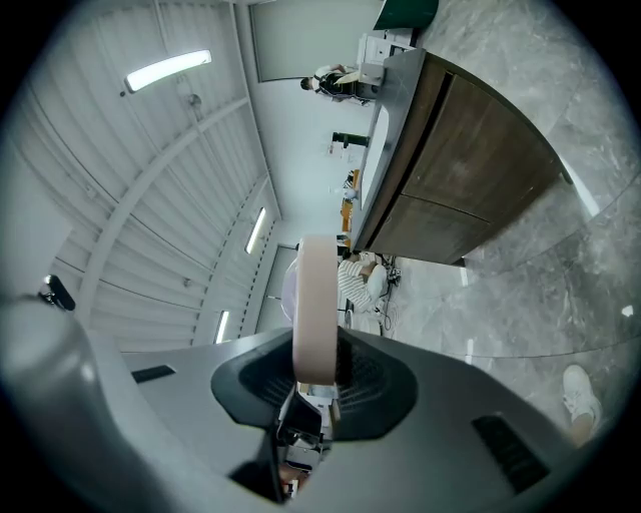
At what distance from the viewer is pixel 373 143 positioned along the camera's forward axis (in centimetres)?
58.7

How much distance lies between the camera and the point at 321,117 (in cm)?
238.5

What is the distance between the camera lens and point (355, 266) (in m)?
1.831

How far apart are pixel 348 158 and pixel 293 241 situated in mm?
3168

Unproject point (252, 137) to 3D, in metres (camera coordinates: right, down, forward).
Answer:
(-1.509, -2.614, 2.712)

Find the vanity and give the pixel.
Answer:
(457,171)

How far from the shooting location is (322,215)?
204.74 inches

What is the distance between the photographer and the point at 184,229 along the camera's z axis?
68.82 inches

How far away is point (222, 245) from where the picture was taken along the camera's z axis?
2.751 metres

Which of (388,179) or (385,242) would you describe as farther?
(385,242)

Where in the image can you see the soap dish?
[316,311]

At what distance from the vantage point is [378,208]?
20.30 inches

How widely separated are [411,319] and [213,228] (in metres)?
3.233

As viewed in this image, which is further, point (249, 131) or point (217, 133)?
point (249, 131)

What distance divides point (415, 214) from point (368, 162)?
36.7 cm

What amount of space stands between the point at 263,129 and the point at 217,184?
169.6 cm

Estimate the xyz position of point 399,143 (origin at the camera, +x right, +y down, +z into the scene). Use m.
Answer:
(0.200, -0.280, 0.305)

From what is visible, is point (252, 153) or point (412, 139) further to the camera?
point (252, 153)

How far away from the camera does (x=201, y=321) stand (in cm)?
216.6
